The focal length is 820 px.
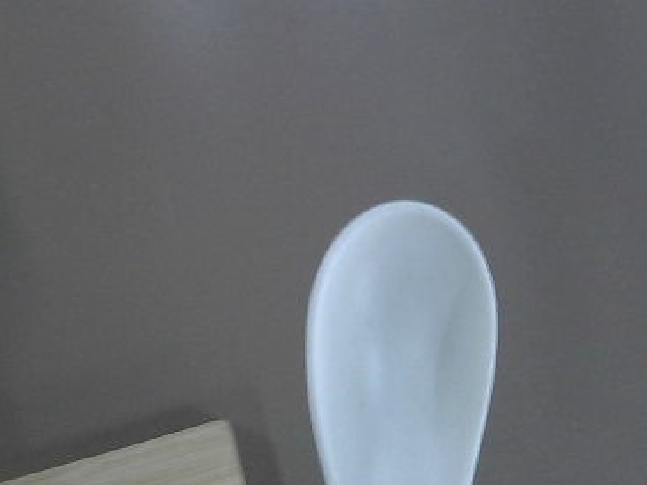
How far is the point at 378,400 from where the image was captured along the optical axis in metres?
0.166

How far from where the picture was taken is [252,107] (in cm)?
32.5

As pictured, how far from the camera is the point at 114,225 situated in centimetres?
30.5

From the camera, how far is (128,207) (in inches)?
12.11

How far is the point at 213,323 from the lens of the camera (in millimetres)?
302

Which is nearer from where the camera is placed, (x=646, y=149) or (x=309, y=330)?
(x=309, y=330)

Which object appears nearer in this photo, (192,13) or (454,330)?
(454,330)

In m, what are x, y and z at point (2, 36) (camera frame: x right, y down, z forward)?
(-0.120, -0.077, 0.315)

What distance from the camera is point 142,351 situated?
0.296 metres

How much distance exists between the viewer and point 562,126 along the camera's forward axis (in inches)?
13.60

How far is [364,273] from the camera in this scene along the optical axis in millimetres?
180

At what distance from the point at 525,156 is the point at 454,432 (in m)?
0.199

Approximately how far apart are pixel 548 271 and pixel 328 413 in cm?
18.8

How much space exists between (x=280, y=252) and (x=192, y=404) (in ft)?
0.213

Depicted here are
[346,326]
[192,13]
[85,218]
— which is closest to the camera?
[346,326]

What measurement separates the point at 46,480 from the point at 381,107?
0.609 feet

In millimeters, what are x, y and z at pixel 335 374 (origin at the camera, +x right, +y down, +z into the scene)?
(3, 27, 169)

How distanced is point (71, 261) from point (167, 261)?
0.033 meters

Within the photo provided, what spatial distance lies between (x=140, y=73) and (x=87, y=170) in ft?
0.144

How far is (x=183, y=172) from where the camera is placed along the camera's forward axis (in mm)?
314

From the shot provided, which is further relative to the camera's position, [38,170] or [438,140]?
[438,140]

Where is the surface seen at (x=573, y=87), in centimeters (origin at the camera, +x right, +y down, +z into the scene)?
(10.7, -6.6, 35.1)

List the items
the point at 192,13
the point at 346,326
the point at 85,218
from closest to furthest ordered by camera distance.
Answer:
the point at 346,326, the point at 85,218, the point at 192,13
